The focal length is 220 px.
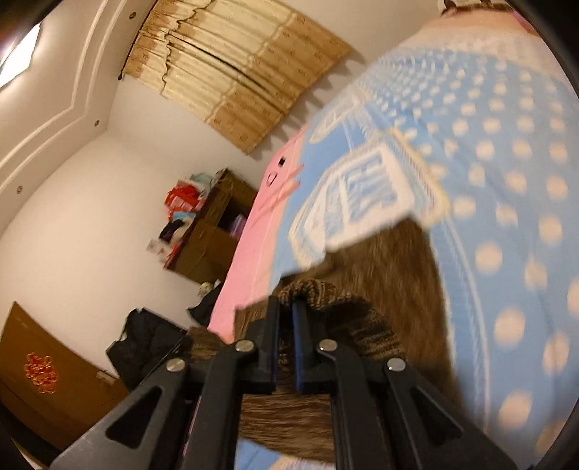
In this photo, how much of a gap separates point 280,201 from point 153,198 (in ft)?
6.832

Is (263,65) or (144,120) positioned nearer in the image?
(263,65)

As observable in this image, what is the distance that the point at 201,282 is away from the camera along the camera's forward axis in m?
2.109

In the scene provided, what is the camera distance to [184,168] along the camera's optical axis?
7.893 feet

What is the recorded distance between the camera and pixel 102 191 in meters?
1.758

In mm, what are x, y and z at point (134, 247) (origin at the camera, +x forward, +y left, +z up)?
(1816, 1449, -16)

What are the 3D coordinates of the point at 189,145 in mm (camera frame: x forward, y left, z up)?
(2171, 1068, 1139)

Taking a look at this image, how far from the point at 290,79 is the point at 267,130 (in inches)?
22.07

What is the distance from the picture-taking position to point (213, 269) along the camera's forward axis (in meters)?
1.896

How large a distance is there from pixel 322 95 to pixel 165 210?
6.545 ft

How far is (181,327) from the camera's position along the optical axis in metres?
1.816

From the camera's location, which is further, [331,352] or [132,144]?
[132,144]

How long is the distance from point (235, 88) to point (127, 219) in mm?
1665

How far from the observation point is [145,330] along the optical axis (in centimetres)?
146.0

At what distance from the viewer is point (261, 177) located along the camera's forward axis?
2422 mm

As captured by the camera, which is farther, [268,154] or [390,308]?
[268,154]

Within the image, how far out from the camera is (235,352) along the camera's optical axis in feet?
0.231

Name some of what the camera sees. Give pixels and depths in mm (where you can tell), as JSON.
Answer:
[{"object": "brown knit garment", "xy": [391, 267], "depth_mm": 219}, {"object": "blue dotted blanket", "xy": [506, 162]}]
